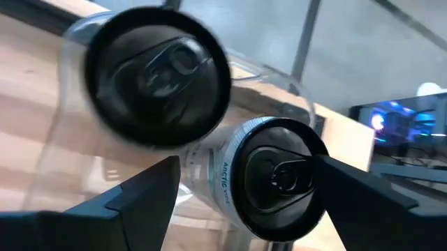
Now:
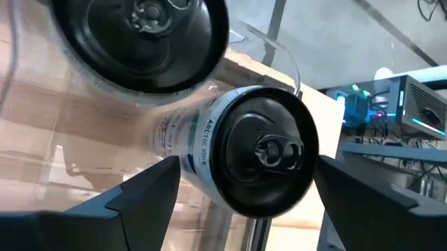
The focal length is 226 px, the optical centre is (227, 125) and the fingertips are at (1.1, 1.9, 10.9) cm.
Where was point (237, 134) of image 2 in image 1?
[252, 169]
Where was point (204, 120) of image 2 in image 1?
[220, 163]
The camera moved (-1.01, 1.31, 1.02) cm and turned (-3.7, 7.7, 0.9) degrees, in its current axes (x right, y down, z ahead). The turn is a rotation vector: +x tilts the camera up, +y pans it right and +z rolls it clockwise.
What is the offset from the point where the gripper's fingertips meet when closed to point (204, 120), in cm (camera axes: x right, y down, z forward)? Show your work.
In image 1: (220, 163)
Lens distortion: small
Corrected for the turn = (220, 163) rotated by (3.7, -7.7, -0.9) degrees = (190, 149)
Shift in y = 149 - 120 = 29 px
Pixels from centre = 149 - 125 = 24 px
Depth = (focal length * move down - pixels from centre * move ahead) / shift = (226 * 1.31 - 24 * 1.02) / 29 = (296.06 - 24.48) / 29 = 271.58 / 29 = 9.4 cm
Right of the camera = (x - centre x) * depth / focal length = (204 - 227) * 9.4 / 226 = -1.0 cm
Down from the camera = (y - centre y) * depth / focal length = (120 - 125) * 9.4 / 226 = -0.2 cm
Offset = (right, down, depth) - fingertips = (-1.0, -0.2, 9.4) - (1.1, 1.9, 10.9) = (-2.1, -2.1, -1.5) cm
Between the fingers? no
